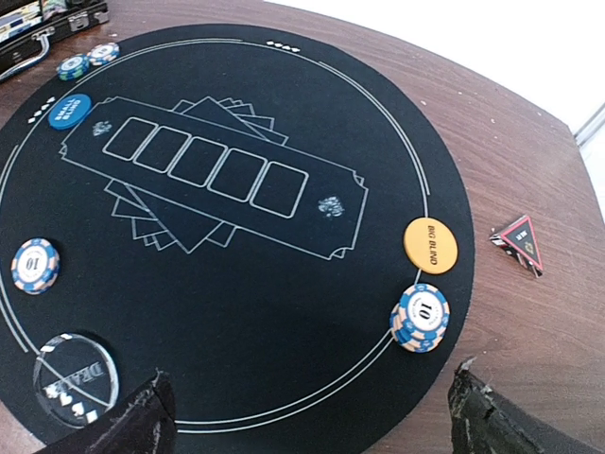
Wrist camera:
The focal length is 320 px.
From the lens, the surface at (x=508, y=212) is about 28.8 centimetres away.
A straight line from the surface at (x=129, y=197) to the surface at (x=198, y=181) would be 5.7 centimetres long.
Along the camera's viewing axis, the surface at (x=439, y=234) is 25.0 centimetres out.
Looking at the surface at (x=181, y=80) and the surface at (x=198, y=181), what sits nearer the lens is the surface at (x=198, y=181).
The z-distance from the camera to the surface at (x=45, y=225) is 19.3 centimetres.
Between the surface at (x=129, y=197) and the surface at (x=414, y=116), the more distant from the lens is the surface at (x=414, y=116).
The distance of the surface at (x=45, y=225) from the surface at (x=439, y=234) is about 31.7 centimetres.
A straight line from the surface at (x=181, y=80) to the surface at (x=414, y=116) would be 25.0 centimetres long.
